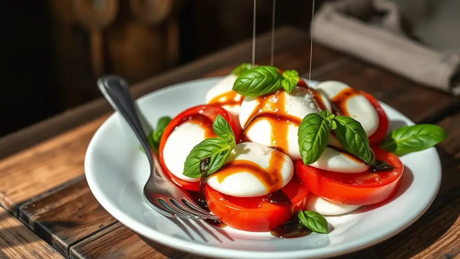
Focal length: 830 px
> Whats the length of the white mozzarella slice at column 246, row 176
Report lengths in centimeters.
5.9
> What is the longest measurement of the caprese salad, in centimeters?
20.6
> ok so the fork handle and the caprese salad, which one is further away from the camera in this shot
fork handle
